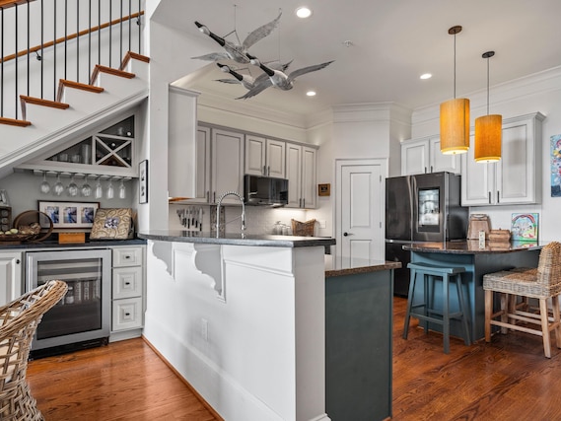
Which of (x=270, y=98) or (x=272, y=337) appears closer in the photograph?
(x=272, y=337)

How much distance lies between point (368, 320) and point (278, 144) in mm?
3856

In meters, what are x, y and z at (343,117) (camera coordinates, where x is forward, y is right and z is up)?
(5.51, 1.01, 1.49)

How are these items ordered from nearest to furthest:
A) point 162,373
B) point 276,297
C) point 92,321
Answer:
point 276,297 < point 162,373 < point 92,321

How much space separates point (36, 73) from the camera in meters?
3.30

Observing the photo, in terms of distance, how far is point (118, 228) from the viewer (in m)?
3.27

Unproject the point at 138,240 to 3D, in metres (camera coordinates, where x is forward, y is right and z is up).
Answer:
(3.19, -1.34, -0.28)

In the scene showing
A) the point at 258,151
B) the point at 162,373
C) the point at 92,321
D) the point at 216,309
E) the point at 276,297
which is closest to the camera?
the point at 276,297

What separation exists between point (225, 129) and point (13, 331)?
385 centimetres

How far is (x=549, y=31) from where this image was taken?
3.41m

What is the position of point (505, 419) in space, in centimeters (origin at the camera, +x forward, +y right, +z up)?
(189, 123, -114)

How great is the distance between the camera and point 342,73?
4.32m

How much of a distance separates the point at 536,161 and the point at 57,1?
5.71 meters

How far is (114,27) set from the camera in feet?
12.1

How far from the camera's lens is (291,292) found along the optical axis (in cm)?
139

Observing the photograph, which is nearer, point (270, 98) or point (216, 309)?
point (216, 309)

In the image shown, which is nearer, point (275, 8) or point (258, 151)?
point (275, 8)

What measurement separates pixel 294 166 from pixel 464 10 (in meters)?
3.00

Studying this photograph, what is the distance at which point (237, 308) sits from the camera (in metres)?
1.76

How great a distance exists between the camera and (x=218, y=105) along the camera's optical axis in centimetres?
497

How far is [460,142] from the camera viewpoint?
3.23 meters

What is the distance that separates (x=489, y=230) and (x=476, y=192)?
0.54 metres

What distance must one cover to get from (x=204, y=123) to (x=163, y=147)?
51.7 inches
